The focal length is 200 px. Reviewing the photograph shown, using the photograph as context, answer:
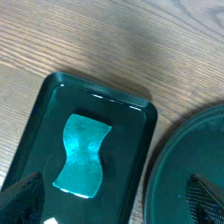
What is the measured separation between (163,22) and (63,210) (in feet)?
1.265

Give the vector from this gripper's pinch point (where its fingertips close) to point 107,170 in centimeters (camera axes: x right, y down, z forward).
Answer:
(-0.8, 6.3, 24.0)

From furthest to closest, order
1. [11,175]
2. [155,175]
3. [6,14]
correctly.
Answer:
[6,14]
[155,175]
[11,175]

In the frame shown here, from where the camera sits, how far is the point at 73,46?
0.371 meters

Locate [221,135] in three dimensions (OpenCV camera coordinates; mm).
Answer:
(198, 42, 359)

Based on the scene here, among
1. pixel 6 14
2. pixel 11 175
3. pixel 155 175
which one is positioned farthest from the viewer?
pixel 6 14

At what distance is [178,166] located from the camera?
1.122 ft

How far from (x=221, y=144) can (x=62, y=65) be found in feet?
1.046

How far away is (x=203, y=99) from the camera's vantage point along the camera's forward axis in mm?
374

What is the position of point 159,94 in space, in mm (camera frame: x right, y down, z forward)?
(87, -32, 369)

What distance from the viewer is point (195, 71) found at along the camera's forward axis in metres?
0.383

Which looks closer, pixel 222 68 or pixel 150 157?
pixel 150 157

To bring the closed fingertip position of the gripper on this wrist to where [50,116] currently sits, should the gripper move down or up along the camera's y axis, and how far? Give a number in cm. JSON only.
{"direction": "up", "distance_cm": 2.6}

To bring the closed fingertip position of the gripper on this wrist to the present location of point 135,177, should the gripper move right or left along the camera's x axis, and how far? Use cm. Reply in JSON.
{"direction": "right", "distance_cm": 3.7}

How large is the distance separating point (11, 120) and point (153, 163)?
0.251m

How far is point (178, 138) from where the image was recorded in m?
0.349

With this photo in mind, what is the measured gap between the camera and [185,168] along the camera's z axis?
34.2cm

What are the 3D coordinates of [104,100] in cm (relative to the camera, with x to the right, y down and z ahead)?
(-1.2, -2.0, 35.6)

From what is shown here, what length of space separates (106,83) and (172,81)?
0.123m

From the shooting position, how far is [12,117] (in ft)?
1.116

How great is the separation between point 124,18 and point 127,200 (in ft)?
1.087

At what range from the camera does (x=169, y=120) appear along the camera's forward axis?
361 millimetres

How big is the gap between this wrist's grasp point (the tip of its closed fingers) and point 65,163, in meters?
0.227

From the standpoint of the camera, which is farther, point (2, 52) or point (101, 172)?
point (2, 52)

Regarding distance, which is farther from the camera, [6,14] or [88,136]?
[6,14]

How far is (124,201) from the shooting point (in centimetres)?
32.7

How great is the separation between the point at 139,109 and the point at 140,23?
172mm
